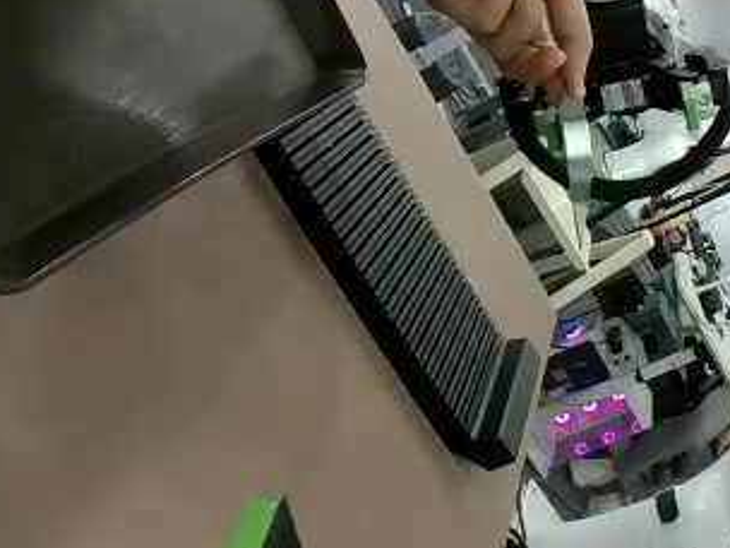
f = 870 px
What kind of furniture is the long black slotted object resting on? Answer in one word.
Table
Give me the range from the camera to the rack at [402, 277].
The depth is 0.750 m.
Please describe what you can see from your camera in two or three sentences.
A black tray and a long black rack with many narrow slots are on a plain brownish tabletop. Beyond the table's edge, a person's hand holds a slim, silvery tool. The background is cluttered with equipment, including a dark ring-shaped object and a device with glowing pink and purple lights.
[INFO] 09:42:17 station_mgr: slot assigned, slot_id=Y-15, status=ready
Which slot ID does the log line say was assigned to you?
Slot Y-15
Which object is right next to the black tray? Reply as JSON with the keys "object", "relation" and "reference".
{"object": "black slotted rack", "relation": "next to", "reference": "black tray"}
